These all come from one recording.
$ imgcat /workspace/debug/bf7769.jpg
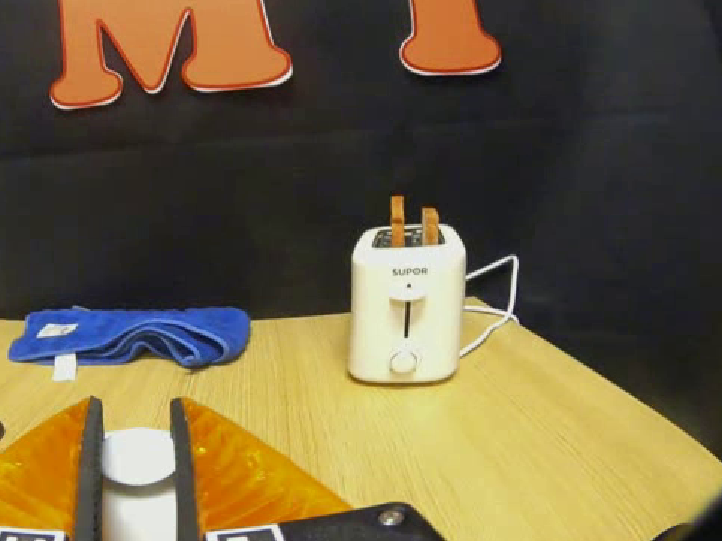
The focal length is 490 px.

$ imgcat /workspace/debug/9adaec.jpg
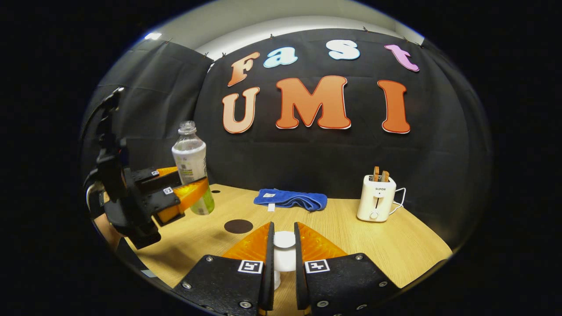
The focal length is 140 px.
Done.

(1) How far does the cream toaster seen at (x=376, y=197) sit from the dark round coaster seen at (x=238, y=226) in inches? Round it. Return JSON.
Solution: {"answer_in": 17}
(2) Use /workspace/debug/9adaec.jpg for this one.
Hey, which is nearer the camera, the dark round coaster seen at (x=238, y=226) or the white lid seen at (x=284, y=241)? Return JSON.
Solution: {"answer": "white lid"}
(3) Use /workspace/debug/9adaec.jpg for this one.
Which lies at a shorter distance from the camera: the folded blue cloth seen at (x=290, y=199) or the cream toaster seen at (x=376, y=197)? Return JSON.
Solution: {"answer": "cream toaster"}
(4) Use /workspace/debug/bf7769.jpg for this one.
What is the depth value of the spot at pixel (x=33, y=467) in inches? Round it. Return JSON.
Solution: {"answer_in": 4}
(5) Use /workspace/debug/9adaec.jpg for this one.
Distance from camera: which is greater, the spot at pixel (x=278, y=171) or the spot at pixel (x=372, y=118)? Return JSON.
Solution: {"answer": "spot at pixel (x=278, y=171)"}
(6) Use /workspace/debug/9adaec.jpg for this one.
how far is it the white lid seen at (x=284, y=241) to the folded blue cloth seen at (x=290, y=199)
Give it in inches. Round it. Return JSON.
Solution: {"answer_in": 18}
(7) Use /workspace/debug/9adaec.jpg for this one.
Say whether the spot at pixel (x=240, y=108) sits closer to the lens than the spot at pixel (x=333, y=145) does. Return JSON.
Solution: {"answer": false}
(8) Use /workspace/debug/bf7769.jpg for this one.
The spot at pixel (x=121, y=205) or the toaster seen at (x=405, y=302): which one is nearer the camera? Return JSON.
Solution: {"answer": "toaster seen at (x=405, y=302)"}
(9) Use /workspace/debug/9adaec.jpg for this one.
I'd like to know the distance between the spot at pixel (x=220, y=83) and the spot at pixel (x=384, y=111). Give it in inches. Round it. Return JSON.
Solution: {"answer_in": 42}
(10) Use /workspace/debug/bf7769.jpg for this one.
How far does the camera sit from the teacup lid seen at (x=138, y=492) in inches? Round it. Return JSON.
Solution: {"answer_in": 4}
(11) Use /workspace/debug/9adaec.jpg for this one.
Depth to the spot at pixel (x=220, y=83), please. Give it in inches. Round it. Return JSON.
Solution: {"answer_in": 32}
